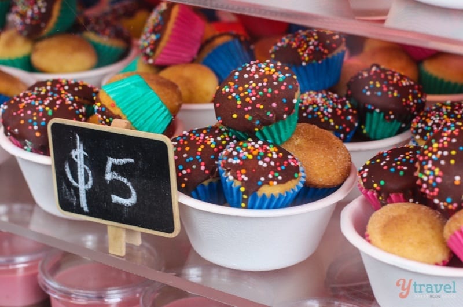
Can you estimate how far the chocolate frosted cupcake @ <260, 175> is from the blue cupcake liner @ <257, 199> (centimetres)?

1.4 cm.

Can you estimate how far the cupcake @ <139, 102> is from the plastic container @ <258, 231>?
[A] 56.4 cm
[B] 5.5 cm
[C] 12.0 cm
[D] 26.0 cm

[C]

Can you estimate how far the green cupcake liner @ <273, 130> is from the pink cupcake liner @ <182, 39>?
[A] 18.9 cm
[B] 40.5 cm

[A]

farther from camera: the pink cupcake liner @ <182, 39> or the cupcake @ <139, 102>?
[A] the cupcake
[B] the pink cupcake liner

[B]

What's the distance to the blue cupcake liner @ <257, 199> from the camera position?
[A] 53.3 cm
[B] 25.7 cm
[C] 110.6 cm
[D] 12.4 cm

[A]

